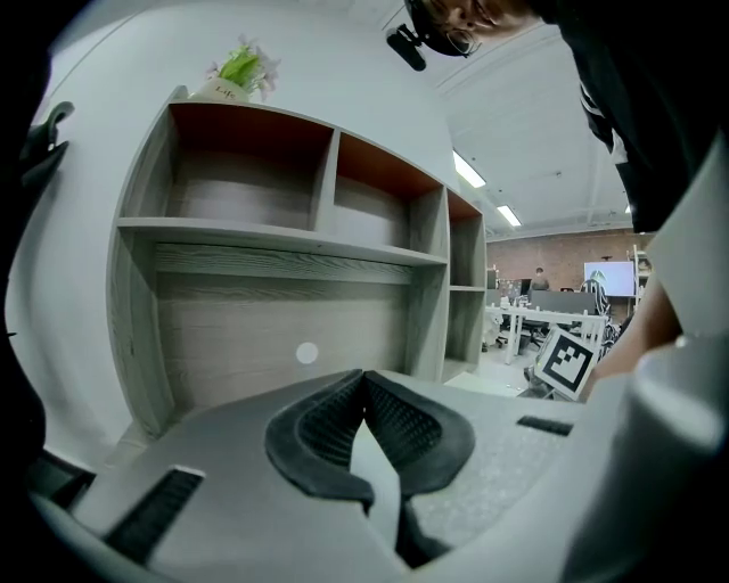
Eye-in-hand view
i need the depth for the spot at (x=432, y=198)
In millimeters, please. Roughly is fine. 431
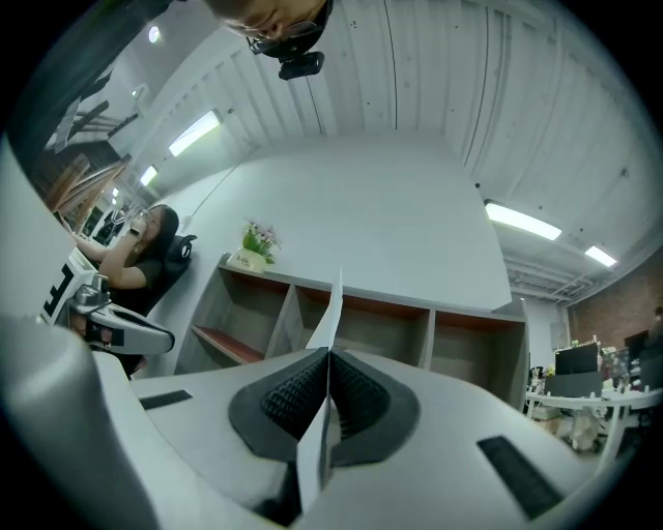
i need the depth for the spot at (x=409, y=337)
In millimeters, please. Roughly is fine. 373
